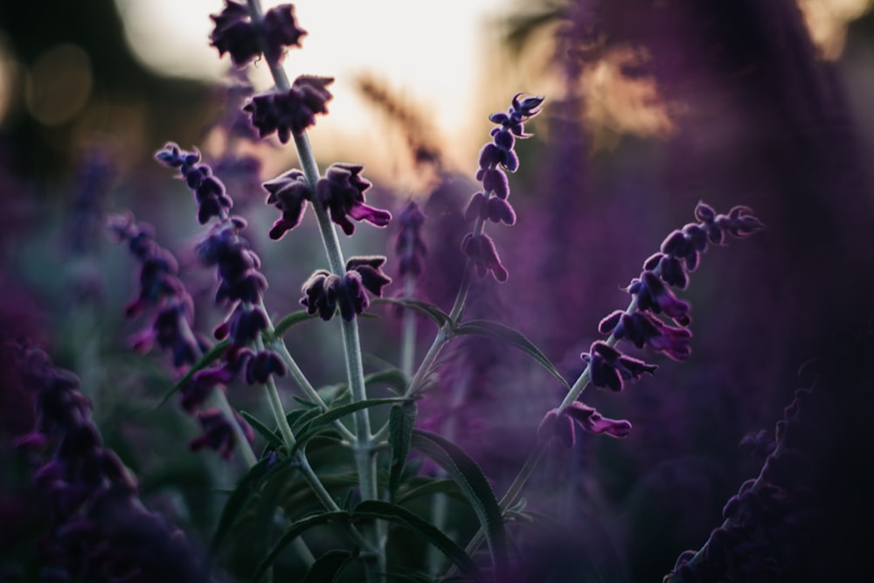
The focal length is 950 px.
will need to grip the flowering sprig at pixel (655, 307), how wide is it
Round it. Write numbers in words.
four centimetres
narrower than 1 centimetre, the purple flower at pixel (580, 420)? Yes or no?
no
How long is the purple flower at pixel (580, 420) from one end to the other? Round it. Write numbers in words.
four centimetres
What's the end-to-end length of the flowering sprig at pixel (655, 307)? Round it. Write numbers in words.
fourteen centimetres
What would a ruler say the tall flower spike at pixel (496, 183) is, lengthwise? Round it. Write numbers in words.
nine centimetres
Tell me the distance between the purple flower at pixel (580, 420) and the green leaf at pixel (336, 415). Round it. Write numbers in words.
twelve centimetres
